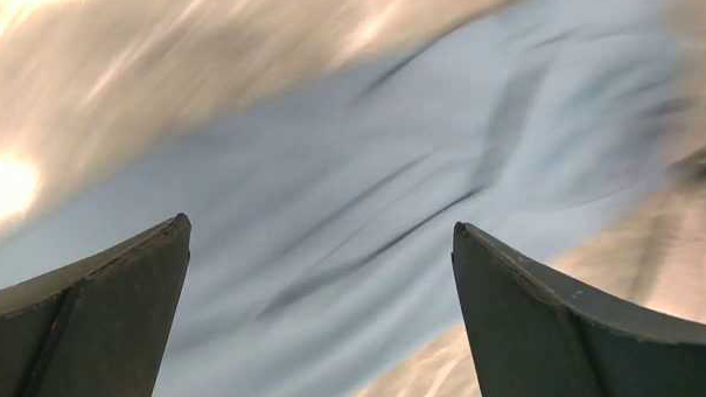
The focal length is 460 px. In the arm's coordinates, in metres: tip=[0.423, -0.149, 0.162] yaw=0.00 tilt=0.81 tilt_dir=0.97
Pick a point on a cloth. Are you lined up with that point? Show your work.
Cloth: pixel (519, 126)
Going straight down, the gripper lands at: (205, 153)
Offset right in the image ~ 0.266 m
Offset up in the image ~ 0.001 m
Image right, in the arm's axes = (cos(yaw), sin(yaw)) = (cos(0.00), sin(0.00)) = (1.000, 0.000)
Image up, in the arm's axes = (-sin(yaw), cos(yaw)) = (0.000, 1.000)
Move = offset right * image right + offset up * image up = 0.266 * (1.000, 0.000) + 0.001 * (0.000, 1.000) = (0.266, 0.001) m
Target = tip + move = (0.423, -0.149) + (0.266, 0.001) = (0.689, -0.148) m
Distance to move = sqrt(0.266**2 + 0.001**2) = 0.266 m
Lined up (within 0.02 m)? 0.266 >= 0.02, so no
